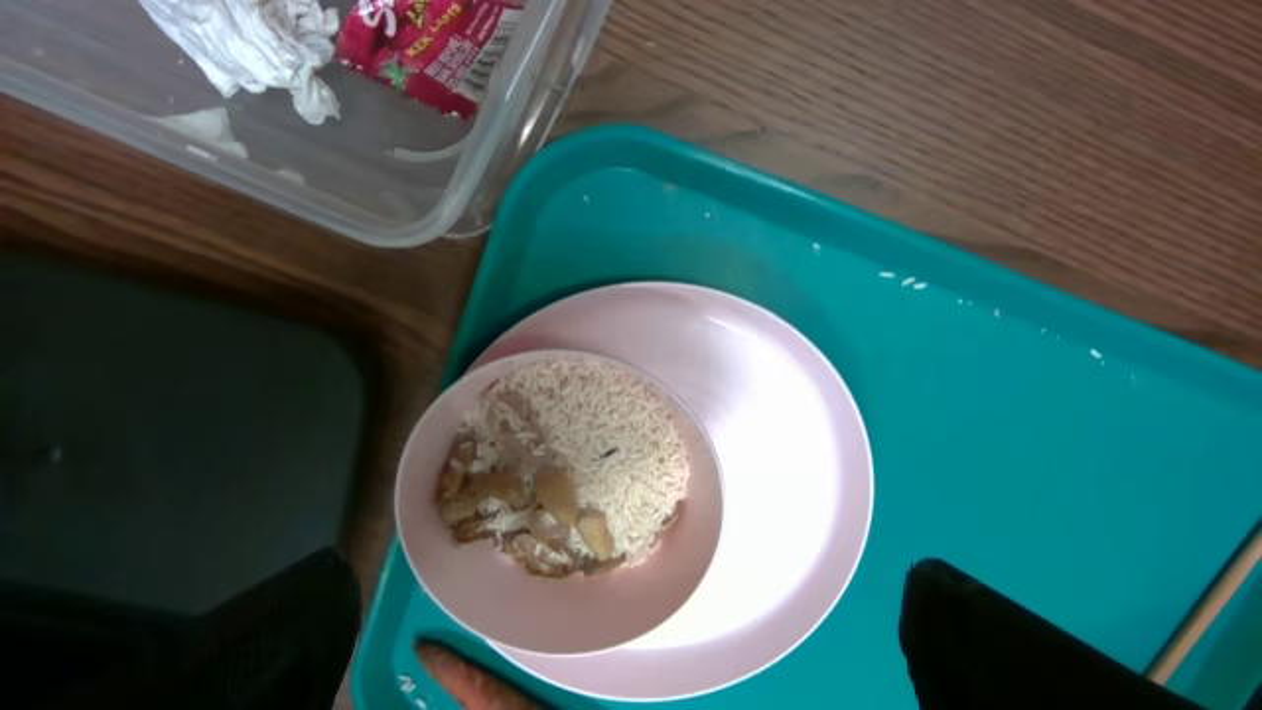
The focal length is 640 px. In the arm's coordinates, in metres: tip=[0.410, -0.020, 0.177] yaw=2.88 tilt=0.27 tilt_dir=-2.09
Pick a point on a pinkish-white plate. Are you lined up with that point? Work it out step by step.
Pinkish-white plate: at (756, 381)
Going straight down, the gripper lands at: (601, 363)
Gap right in the image ≈ 0.066 m
Gap up in the image ≈ -0.010 m
Image right, in the arm's axes = (cos(yaw), sin(yaw)) = (cos(2.88), sin(2.88)) = (-0.966, 0.259)
Image up, in the arm's axes = (-sin(yaw), cos(yaw)) = (-0.259, -0.966)
Move = gap right * image right + gap up * image up = 0.066 * (-0.966, 0.259) + (-0.010) * (-0.259, -0.966) = (-0.061, 0.027) m
Goal = tip + move = (0.410, -0.020) + (-0.061, 0.027) = (0.349, 0.007) m
Length of the move = sqrt((-0.061)^2 + 0.027^2) = 0.067 m
Lined up (within 0.02 m)? 0.067 >= 0.02, so no
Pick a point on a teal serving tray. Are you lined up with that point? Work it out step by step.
Teal serving tray: at (1067, 426)
Going straight down, the gripper lands at: (601, 363)
Gap right in the image ≈ 0.214 m
Gap up in the image ≈ -0.034 m
Image right, in the arm's axes = (cos(yaw), sin(yaw)) = (cos(2.88), sin(2.88)) = (-0.966, 0.259)
Image up, in the arm's axes = (-sin(yaw), cos(yaw)) = (-0.259, -0.966)
Move = gap right * image right + gap up * image up = 0.214 * (-0.966, 0.259) + (-0.034) * (-0.259, -0.966) = (-0.198, 0.088) m
Goal = tip + move = (0.410, -0.020) + (-0.198, 0.088) = (0.212, 0.068) m
Length of the move = sqrt((-0.198)^2 + 0.088^2) = 0.217 m
Lined up (within 0.02 m)? 0.217 >= 0.02, so no
